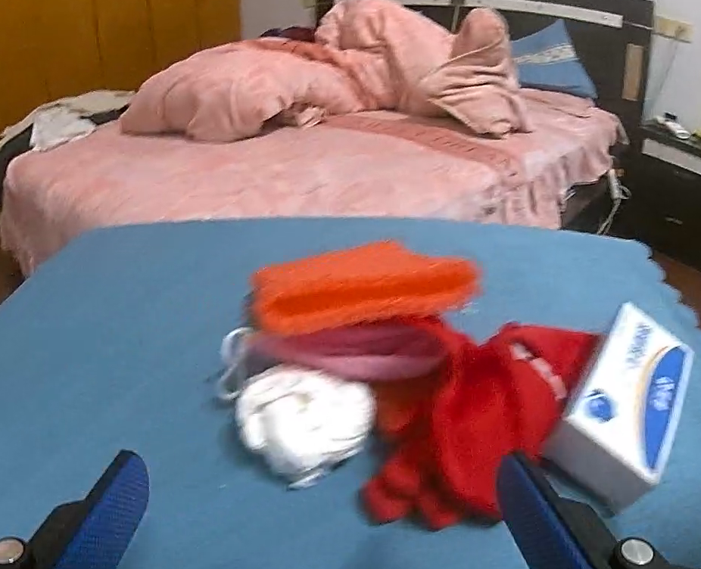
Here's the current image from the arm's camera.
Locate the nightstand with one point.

(x=691, y=178)

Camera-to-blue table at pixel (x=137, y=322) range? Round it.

12 inches

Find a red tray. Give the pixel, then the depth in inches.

The camera can't see the red tray from here.

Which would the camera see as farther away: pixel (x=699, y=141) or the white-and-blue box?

pixel (x=699, y=141)

